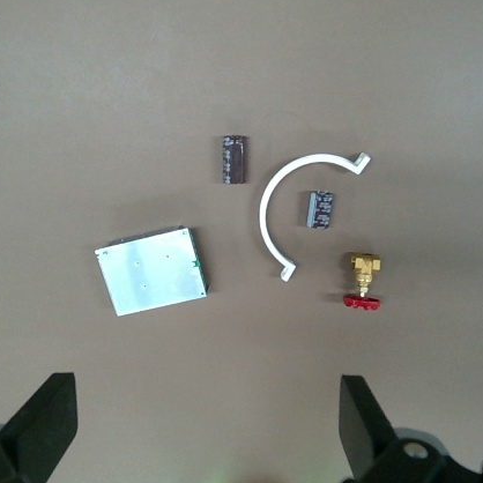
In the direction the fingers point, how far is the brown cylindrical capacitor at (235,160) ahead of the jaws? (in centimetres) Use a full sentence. The remaining forward travel before the fingers are even with the brown cylindrical capacitor at (235,160) is 42.6 centimetres.
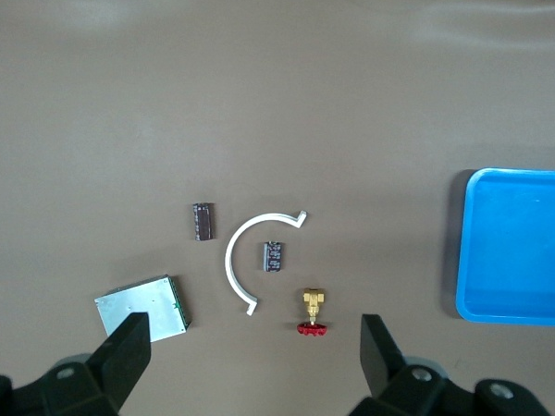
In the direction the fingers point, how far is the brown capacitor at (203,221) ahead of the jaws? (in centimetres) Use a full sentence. The remaining forward travel before the fingers are even with the brown capacitor at (203,221) is 43.4 centimetres.
